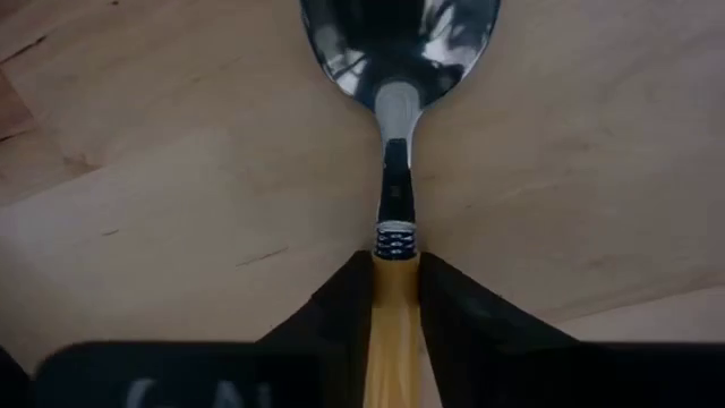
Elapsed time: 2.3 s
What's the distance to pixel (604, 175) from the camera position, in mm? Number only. 93
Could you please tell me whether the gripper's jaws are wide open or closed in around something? The jaws are closed in around something.
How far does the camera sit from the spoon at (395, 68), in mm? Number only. 87
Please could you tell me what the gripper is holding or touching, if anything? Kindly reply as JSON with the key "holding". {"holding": "spoon with a yellow handle"}
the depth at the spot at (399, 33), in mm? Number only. 84
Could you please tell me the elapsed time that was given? The elapsed time given was 2.3 seconds.
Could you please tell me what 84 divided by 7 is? It is 12.
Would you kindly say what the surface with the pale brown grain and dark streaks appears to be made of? It appears to be made of wood.
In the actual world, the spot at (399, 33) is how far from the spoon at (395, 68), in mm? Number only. 8
